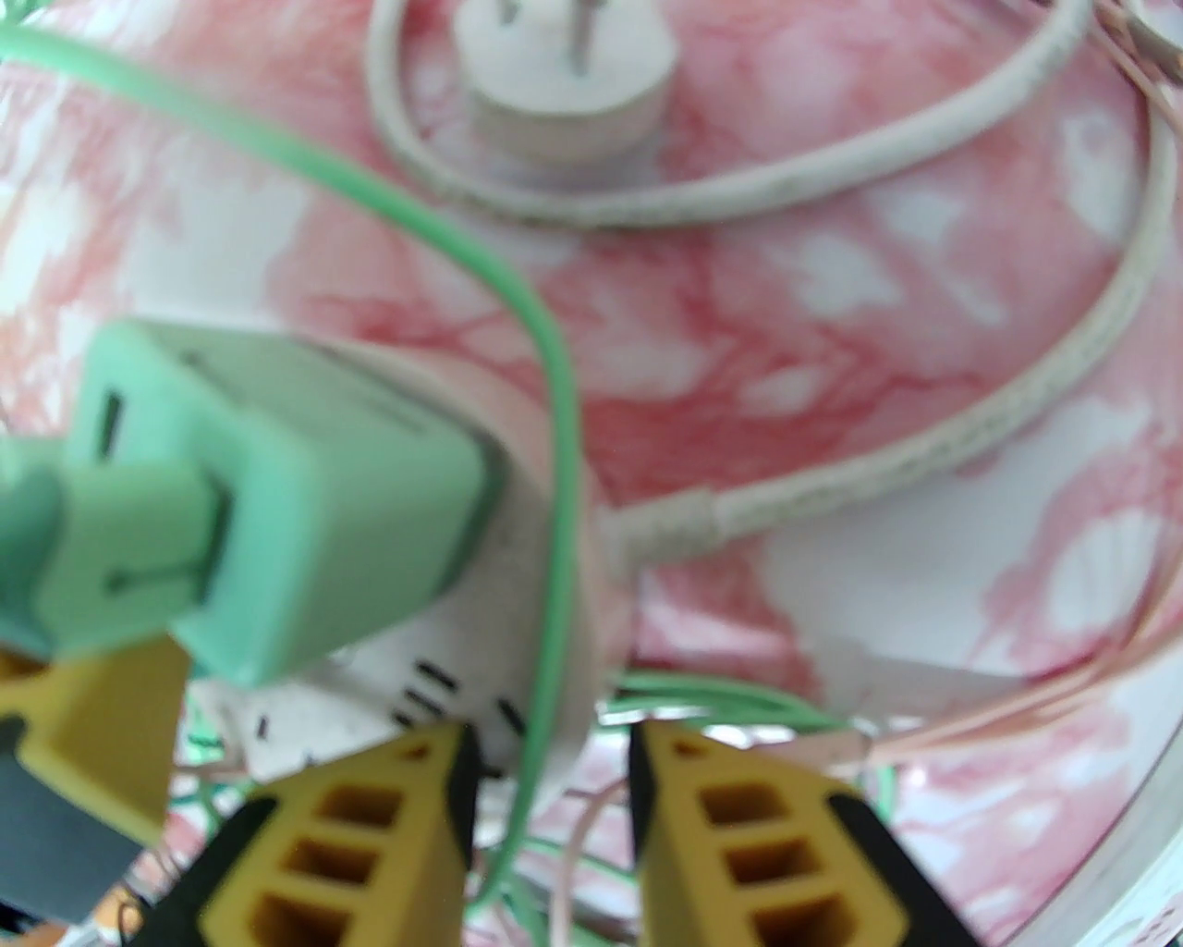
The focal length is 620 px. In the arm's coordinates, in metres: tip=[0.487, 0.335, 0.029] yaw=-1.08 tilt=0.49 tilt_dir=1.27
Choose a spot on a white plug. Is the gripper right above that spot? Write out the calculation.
White plug: pixel (568, 80)
Spot straight below the gripper: (567, 756)
Offset right in the picture: about 0.001 m
Offset up in the picture: about 0.103 m
Picture right, in the arm's axes = (cos(yaw), sin(yaw)) = (cos(-1.08), sin(-1.08)) = (0.471, -0.882)
Picture up, in the arm's axes = (-sin(yaw), cos(yaw)) = (0.882, 0.471)
Move = offset right * picture right + offset up * picture up = 0.001 * (0.471, -0.882) + 0.103 * (0.882, 0.471) = (0.091, 0.048) m
Target = tip + move = (0.487, 0.335) + (0.091, 0.048) = (0.578, 0.383) m
Distance to move = sqrt(0.091^2 + 0.048^2) = 0.103 m
Lined up (within 0.02 m)? 0.103 >= 0.02, so no
